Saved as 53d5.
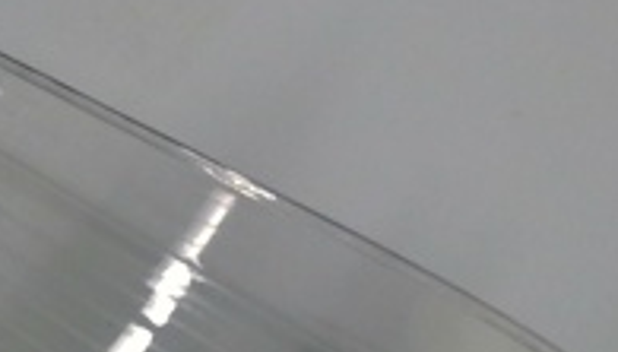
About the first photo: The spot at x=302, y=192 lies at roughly 25 cm from the camera.
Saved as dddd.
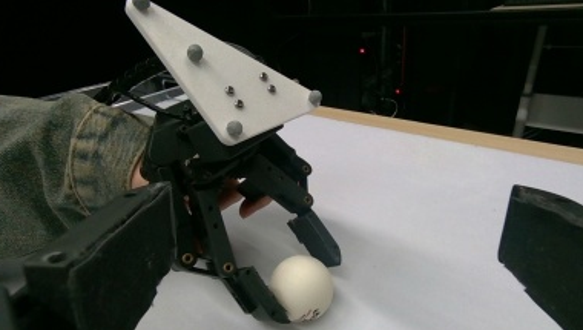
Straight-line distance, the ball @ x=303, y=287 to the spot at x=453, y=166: 25 cm.
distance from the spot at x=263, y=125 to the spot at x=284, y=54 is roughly 143 cm
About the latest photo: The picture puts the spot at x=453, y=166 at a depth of 36 cm.
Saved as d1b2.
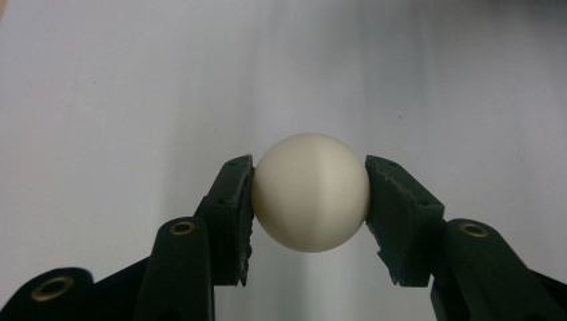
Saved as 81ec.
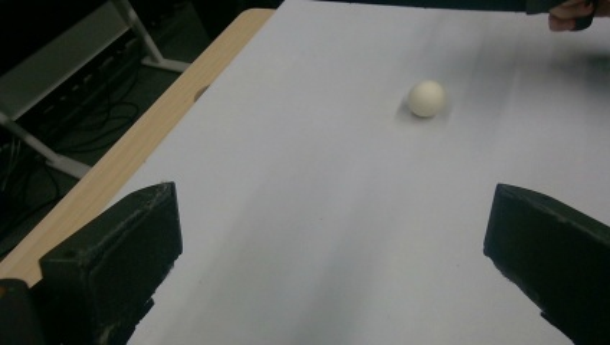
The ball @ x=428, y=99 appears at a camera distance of 33 cm.
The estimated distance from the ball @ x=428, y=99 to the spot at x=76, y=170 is 158 cm.
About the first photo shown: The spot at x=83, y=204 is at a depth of 25 cm.
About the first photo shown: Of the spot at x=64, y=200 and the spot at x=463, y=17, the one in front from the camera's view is the spot at x=64, y=200.
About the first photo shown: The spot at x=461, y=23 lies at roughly 29 cm from the camera.
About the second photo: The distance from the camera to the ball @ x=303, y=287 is 20 cm.
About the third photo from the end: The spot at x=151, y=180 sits 19 cm from the camera.
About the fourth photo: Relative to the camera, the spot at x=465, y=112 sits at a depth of 36 cm.
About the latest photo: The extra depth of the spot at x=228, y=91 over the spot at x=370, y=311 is 20 cm.
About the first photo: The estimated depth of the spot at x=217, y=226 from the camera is 25 cm.
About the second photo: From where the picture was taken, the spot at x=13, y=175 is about 22 cm away.
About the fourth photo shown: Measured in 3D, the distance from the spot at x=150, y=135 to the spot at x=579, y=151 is 52 cm.
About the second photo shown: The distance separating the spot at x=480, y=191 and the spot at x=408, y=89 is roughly 154 cm.
